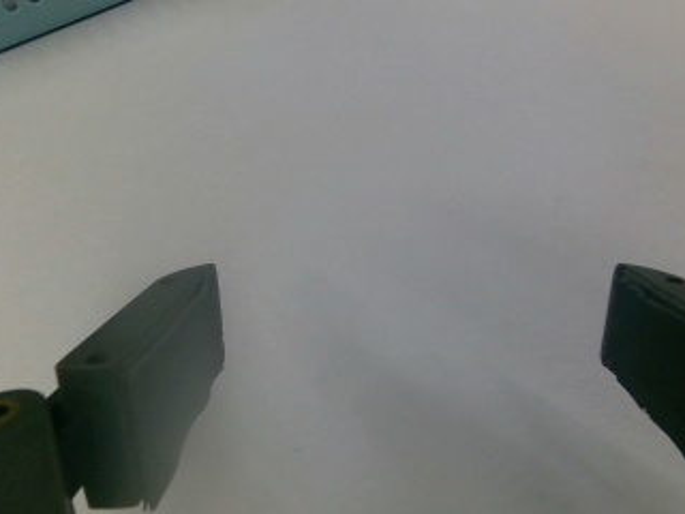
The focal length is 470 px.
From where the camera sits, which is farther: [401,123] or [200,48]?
[200,48]

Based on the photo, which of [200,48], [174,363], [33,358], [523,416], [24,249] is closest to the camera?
[174,363]

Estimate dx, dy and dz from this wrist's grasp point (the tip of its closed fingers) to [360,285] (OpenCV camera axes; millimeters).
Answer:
(-9, 3, 45)

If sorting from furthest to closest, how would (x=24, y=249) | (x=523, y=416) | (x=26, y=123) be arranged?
1. (x=26, y=123)
2. (x=24, y=249)
3. (x=523, y=416)

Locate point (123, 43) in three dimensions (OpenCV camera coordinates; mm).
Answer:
(-139, -135, 302)

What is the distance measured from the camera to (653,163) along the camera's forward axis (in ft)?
0.559

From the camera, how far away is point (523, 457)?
11.6cm

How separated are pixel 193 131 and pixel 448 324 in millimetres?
157

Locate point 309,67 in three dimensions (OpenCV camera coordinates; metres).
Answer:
(-0.017, -0.102, 0.251)

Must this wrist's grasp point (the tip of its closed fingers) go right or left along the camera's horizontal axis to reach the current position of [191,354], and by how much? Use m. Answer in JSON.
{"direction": "left", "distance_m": 0.042}

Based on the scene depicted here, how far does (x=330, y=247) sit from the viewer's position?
0.556 ft

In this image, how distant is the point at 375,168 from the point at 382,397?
9.7 centimetres

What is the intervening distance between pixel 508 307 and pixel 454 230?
0.036 metres

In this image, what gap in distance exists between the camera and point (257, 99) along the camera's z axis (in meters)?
0.238

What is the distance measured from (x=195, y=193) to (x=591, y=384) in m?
0.162

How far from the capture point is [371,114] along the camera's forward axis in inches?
8.47

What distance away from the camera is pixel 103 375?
6.3cm

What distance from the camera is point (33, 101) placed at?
0.886 feet

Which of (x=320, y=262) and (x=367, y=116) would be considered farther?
(x=367, y=116)

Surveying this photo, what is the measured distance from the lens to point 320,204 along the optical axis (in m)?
0.184

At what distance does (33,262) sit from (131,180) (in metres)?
0.051

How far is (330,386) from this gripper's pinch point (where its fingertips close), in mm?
45

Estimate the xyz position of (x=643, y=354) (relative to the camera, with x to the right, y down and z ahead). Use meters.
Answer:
(0.055, 0.018, 0.081)

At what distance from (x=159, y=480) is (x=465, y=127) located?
0.177m

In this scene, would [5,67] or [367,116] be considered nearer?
[367,116]

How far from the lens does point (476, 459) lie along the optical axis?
11.8 cm

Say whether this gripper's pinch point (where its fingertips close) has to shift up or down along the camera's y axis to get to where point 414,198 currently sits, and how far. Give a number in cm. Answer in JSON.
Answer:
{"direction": "up", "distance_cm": 2.9}
